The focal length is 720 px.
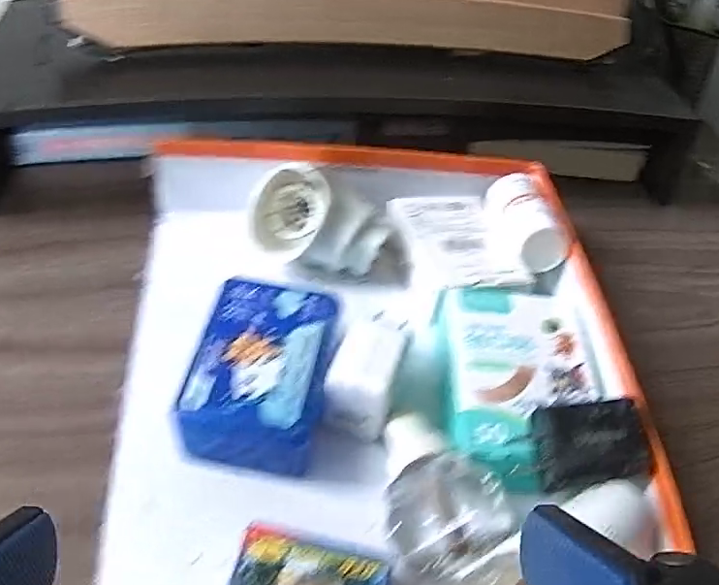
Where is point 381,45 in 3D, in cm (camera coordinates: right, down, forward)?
(1.6, -16.0, 44.9)

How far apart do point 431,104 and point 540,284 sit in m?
0.12

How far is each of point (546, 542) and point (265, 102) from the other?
1.083 feet

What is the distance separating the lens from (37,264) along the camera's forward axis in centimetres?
38.4

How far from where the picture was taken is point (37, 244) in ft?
1.29

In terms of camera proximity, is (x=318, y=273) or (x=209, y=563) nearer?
(x=209, y=563)

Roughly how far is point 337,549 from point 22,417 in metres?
0.16

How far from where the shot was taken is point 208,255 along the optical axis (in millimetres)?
399

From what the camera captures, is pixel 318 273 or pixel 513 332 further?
pixel 318 273

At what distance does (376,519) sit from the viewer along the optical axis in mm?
291

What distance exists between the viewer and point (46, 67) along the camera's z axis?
0.41m

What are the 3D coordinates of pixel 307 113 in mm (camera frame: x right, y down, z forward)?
(-29, -106, 418)

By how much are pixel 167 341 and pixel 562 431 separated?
194 mm

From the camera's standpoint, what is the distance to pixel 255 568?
0.815ft

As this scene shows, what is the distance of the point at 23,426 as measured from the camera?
0.30 m

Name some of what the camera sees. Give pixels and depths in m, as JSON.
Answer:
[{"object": "blue tin", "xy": [251, 374], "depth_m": 0.298}, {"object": "teal box", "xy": [508, 365], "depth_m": 0.322}, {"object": "black monitor riser", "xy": [295, 74], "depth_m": 0.421}, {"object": "orange-rimmed tray", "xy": [604, 327], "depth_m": 0.332}, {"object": "white pill bottle", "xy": [527, 214], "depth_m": 0.377}, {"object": "white adapter", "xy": [372, 370], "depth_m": 0.301}]

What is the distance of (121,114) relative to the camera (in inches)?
15.19

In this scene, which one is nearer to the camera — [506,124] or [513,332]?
[513,332]
